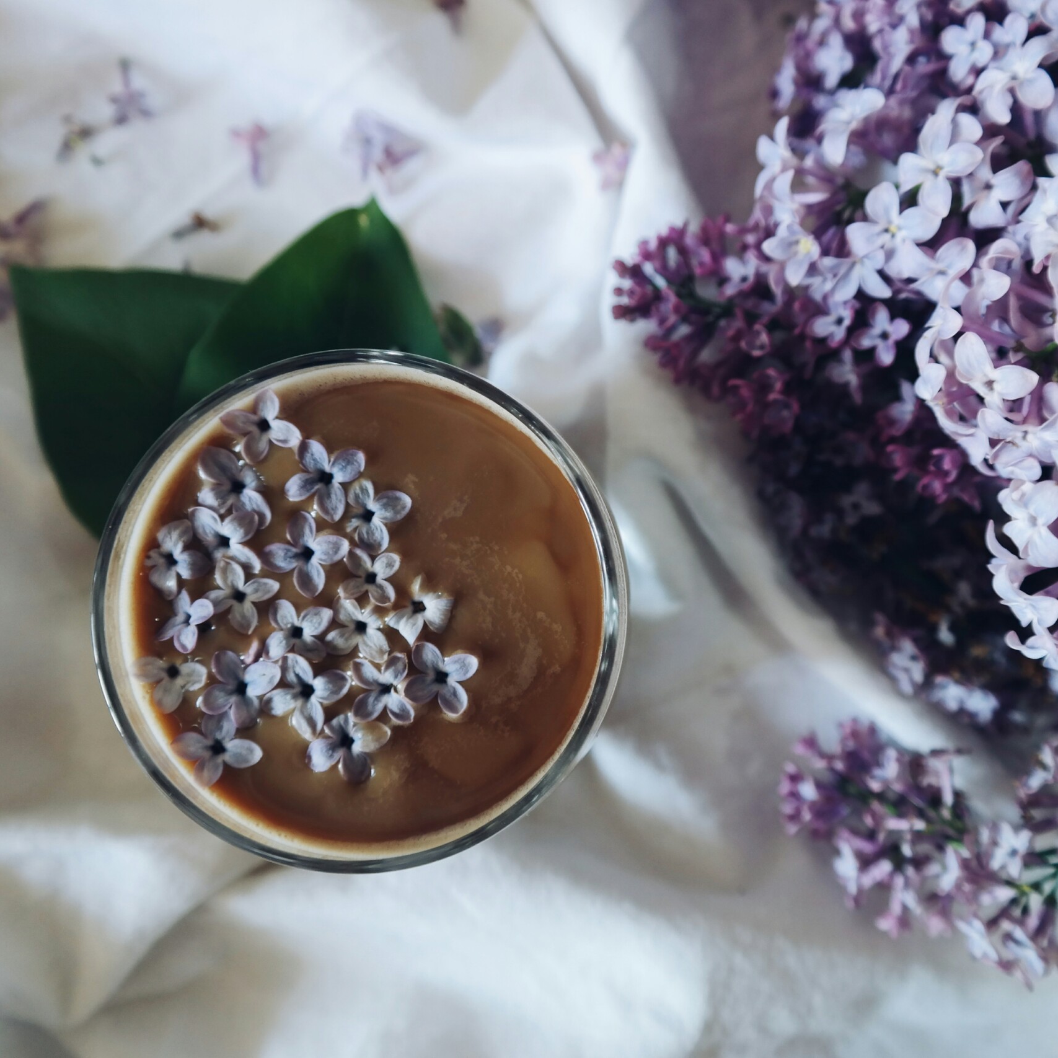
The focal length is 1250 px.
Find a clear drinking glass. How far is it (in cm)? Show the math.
Location: (155, 735)
Edges: (93, 654), (627, 597)
Size in pixels = √((627 - 93)² + (654 - 597)²) = 537 px
True size ≈ 8.5 cm
Depth = focal length · true size / size in pixels = 1250 · 8.5 / 537 = 19.8 cm
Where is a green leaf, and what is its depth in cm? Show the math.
Location: (319, 304)
Edges: (183, 376), (411, 262)
Size in pixels = √((411 - 183)² + (376 - 262)²) = 255 px
True size ≈ 4.7 cm
Depth = focal length · true size / size in pixels = 1250 · 4.7 / 255 = 23.0 cm
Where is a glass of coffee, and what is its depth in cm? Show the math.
Location: (361, 611)
Edges: (98, 659), (622, 563)
Size in pixels = √((622 - 98)² + (659 - 563)²) = 533 px
True size ≈ 8.2 cm
Depth = focal length · true size / size in pixels = 1250 · 8.2 / 533 = 19.2 cm
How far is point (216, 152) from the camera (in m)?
0.247
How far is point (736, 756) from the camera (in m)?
0.241
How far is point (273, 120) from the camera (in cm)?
24.8
